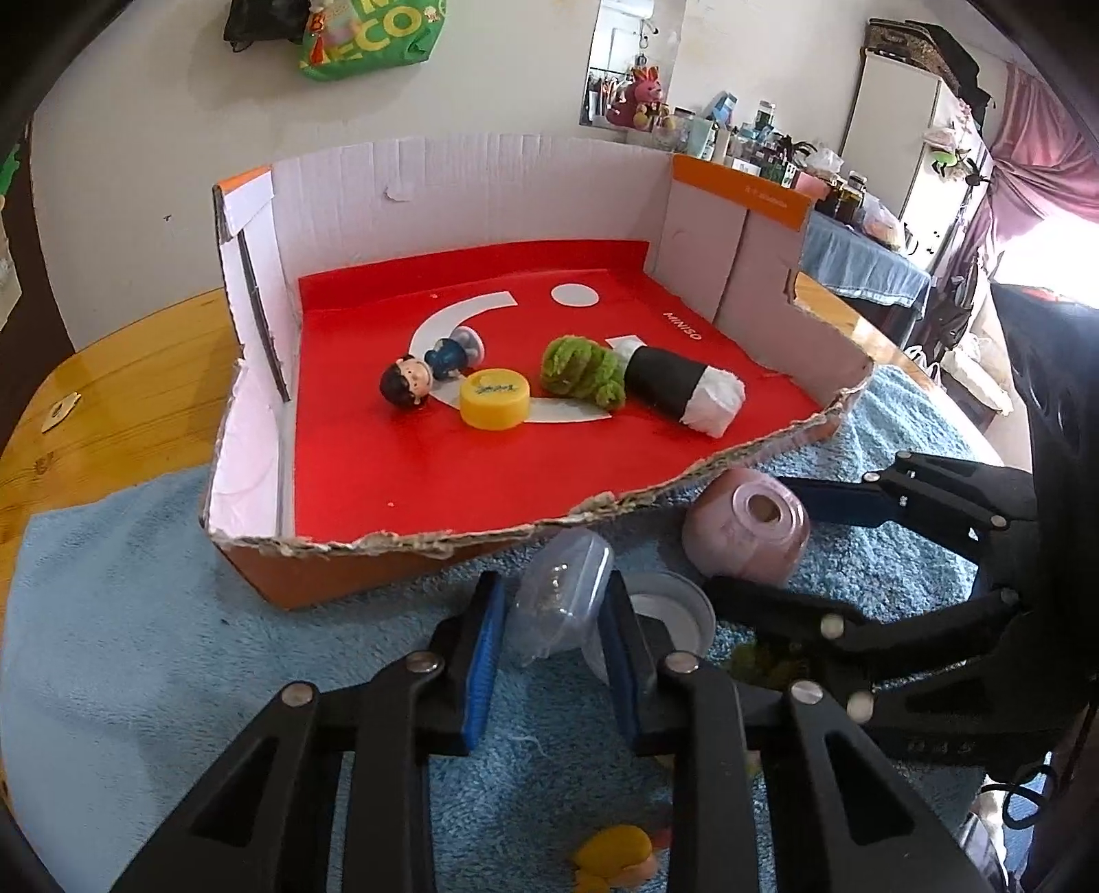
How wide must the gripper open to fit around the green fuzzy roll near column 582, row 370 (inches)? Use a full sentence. The estimated width of the green fuzzy roll near column 582, row 370 is 1.5 in.
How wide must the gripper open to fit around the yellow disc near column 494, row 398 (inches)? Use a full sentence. The estimated width of the yellow disc near column 494, row 398 is 1.1 in.
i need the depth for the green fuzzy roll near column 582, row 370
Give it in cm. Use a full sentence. From where the picture was taken, the green fuzzy roll near column 582, row 370 is about 18.1 cm away.
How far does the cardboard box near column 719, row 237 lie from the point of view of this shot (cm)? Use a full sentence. Measured from the camera, the cardboard box near column 719, row 237 is 23.4 cm away.
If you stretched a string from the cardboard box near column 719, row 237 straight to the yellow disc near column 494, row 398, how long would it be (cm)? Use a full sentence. The real-world distance between the cardboard box near column 719, row 237 and the yellow disc near column 494, row 398 is approximately 19.9 cm.
